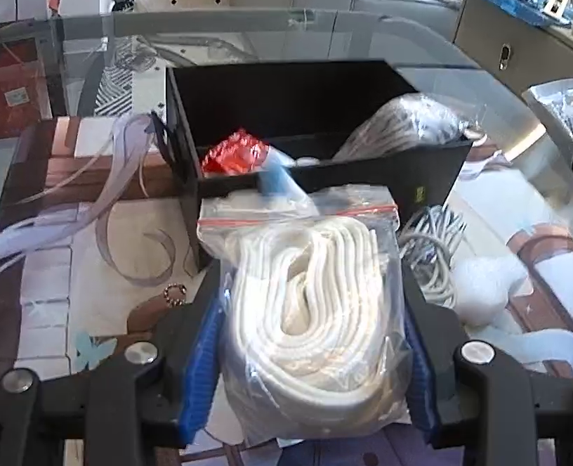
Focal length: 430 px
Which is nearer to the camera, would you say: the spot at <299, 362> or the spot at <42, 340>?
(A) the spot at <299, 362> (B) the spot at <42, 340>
(A) the spot at <299, 362>
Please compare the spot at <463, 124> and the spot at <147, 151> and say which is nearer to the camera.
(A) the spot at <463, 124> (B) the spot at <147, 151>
(A) the spot at <463, 124>
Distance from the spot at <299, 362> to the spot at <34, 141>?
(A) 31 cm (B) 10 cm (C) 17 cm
(A) 31 cm
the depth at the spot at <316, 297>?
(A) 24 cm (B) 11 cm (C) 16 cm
(B) 11 cm
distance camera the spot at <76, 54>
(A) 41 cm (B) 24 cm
(A) 41 cm
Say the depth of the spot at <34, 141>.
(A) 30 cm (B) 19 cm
(A) 30 cm
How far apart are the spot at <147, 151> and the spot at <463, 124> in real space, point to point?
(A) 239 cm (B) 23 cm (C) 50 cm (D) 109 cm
(B) 23 cm
